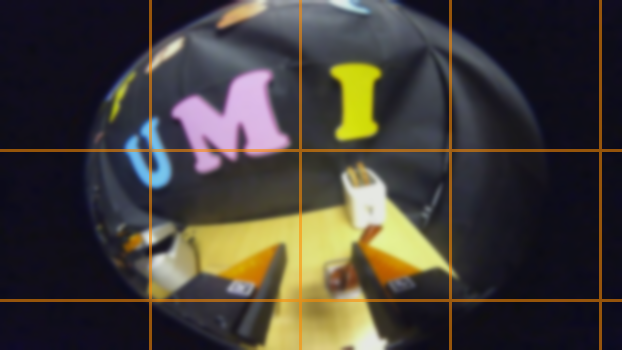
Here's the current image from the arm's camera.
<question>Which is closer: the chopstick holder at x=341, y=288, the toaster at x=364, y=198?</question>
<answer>the chopstick holder</answer>
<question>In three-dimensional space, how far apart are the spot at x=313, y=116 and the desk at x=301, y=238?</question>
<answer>467 millimeters</answer>
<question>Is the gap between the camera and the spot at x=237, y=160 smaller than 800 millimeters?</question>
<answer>yes</answer>
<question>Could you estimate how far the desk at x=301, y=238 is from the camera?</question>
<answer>523 millimeters</answer>
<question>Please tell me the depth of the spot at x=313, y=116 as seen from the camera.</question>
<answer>446 millimeters</answer>
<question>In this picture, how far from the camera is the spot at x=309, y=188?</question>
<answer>608 millimeters</answer>
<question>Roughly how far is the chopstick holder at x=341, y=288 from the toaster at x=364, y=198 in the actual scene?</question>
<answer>295 millimeters</answer>
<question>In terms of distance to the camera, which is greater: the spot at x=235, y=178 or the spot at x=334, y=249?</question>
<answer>the spot at x=235, y=178</answer>
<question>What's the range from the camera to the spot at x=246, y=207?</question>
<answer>604 millimeters</answer>
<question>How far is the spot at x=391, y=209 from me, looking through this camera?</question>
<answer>545 millimeters</answer>
